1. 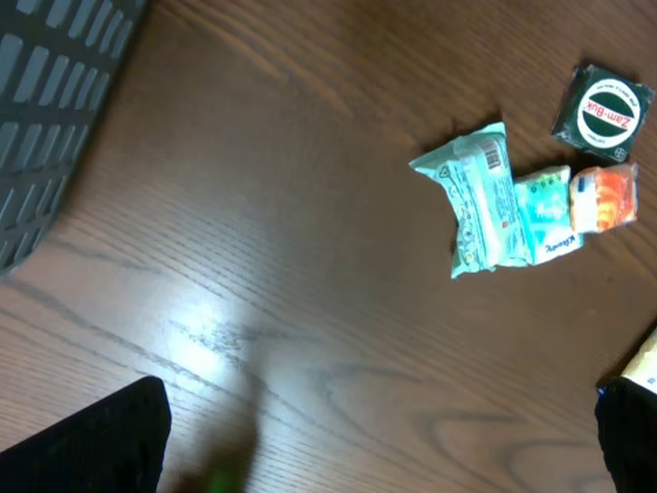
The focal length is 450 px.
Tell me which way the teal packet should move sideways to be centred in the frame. left
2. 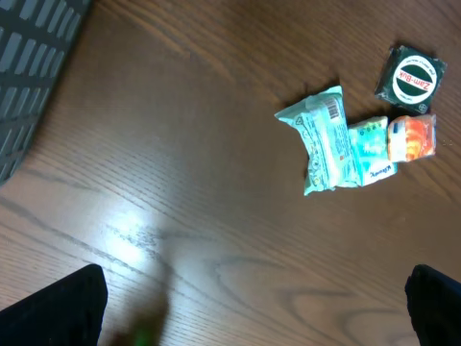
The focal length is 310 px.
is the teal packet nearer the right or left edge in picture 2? right
